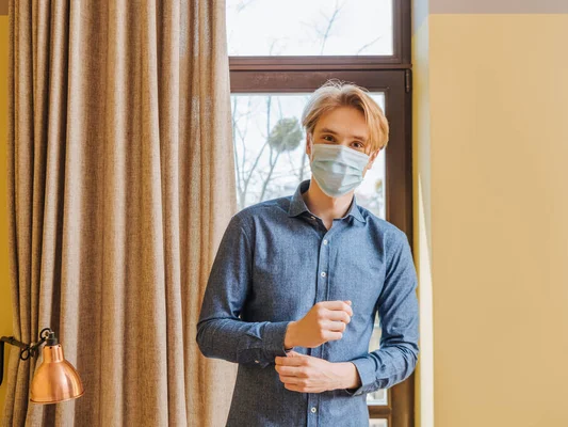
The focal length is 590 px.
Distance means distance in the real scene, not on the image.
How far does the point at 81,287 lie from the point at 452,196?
119 centimetres

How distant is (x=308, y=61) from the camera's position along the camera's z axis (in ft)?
6.90

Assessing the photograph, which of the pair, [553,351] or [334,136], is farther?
[553,351]

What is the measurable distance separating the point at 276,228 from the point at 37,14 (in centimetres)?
113

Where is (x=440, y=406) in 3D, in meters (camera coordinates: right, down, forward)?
(0.48, 0.59, 1.84)

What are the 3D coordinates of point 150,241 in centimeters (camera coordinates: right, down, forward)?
(-40, 9, 180)

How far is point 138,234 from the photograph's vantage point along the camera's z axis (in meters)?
1.85

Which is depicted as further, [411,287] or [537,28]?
[537,28]

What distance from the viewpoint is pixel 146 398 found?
1799 millimetres

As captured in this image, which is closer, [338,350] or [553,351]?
[338,350]

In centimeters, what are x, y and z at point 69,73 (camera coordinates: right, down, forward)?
(-65, -43, 182)

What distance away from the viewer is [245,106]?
6.99ft

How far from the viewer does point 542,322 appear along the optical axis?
1829mm

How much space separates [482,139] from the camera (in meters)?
1.84

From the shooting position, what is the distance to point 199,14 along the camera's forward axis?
191 cm

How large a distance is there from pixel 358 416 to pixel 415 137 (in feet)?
3.59

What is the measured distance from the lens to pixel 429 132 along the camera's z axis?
6.04ft

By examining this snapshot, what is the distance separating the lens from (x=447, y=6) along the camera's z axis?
185 cm

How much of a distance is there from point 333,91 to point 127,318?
100 centimetres

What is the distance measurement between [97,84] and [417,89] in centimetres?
106

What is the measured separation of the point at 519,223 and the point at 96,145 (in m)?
1.35
